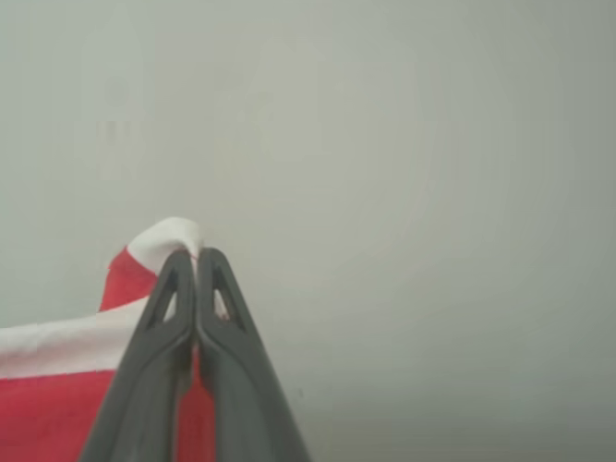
[request] Estimate how far from the lens the surface at (546, 202) is. No need to be exact. Write numbers in words.
[reply] four hundred nineteen millimetres
[request] How far away from the viewer does the surface at (577, 73) sit? No need to be exact. Write numbers in words.
[reply] three hundred eighty-eight millimetres
[request] Say the depth of the surface at (435, 188). No need to be exact. Write numbers in words.
[reply] four hundred thirty millimetres
[request] For this image, is the camera closer to the surface at (276, 18) or not, when compared with the surface at (281, 263)? Return a boolean.
[reply] true
[request] Depth reading at the surface at (575, 311)? No need to be exact. Write numbers in words.
[reply] four hundred thirty-nine millimetres
[request] From the camera, how far is the surface at (484, 141)? No need to be exact. Write numbers in words.
[reply] four hundred thirteen millimetres
[request] Straight-line distance, the surface at (546, 202) to the surface at (484, 141)? No need to be exact. Write numbers in words.
[reply] seventy-two millimetres
[request] distance between the surface at (577, 73) and the surface at (435, 188)? No need to be exact. Write numbers in words.
[reply] one hundred twenty-nine millimetres
